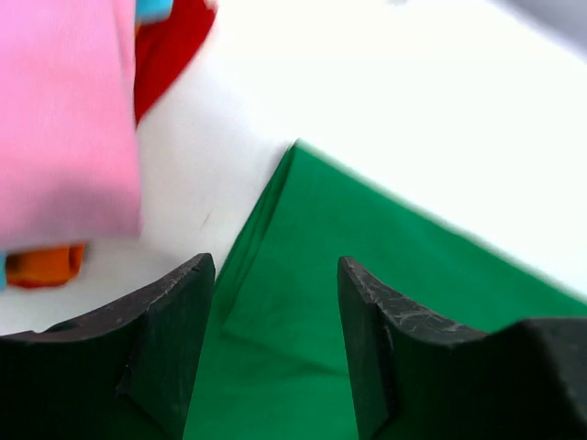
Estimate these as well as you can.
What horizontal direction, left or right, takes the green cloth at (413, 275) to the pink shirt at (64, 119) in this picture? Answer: left
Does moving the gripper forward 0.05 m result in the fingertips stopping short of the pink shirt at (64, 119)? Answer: nope
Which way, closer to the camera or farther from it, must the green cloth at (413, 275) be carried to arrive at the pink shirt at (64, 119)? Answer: closer
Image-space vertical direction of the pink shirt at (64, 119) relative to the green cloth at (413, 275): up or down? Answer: up
